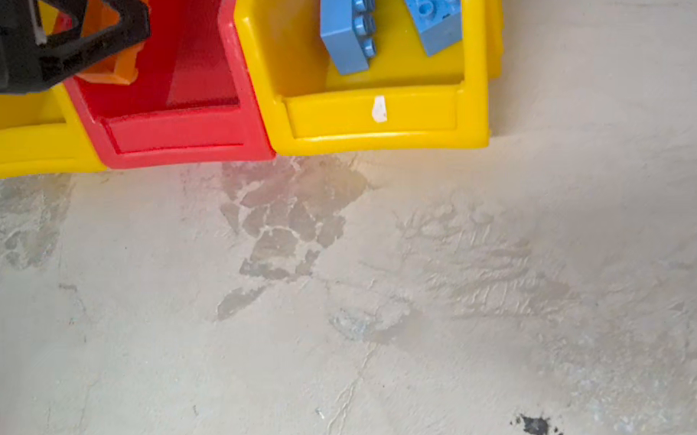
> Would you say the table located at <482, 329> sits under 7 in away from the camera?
nope
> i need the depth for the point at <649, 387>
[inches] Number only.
8.3
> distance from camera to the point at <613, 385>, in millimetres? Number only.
216
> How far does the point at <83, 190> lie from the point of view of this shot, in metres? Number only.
0.400
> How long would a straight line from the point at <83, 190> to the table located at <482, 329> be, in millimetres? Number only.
301
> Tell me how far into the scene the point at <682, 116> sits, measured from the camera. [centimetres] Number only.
25.1
